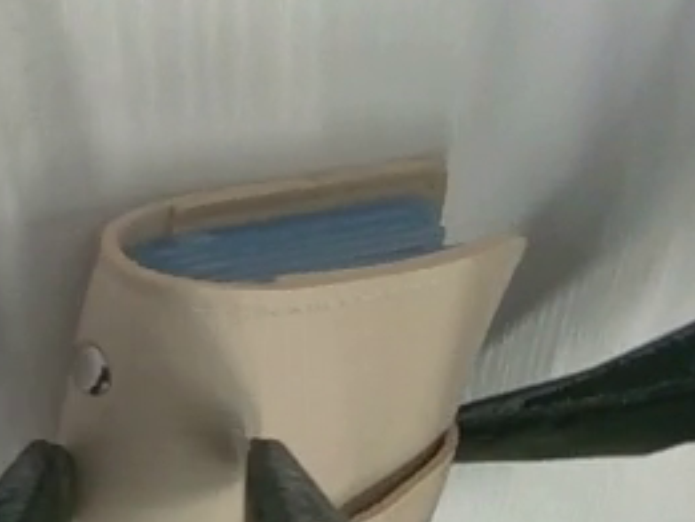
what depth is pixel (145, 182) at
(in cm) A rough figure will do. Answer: 15
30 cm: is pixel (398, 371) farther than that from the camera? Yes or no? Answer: no
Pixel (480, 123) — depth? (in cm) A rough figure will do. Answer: 20
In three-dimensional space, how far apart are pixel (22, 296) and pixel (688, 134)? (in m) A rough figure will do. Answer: 0.16
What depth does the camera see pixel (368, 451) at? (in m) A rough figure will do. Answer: 0.17
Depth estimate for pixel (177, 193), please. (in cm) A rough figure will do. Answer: 15
